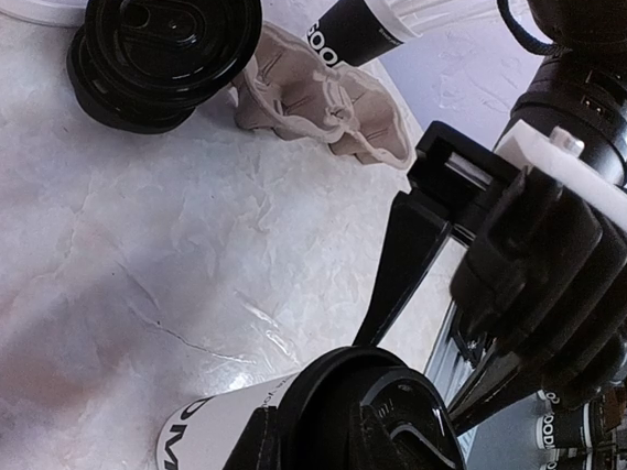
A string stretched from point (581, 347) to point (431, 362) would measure 11.3 in.
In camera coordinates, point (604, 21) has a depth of 3.8 in.
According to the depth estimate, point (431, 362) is 14.5 in from the camera.
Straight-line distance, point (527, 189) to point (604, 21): 3.0 in.
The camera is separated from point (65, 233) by 6.5 in.
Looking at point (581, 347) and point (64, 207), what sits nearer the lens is point (581, 347).
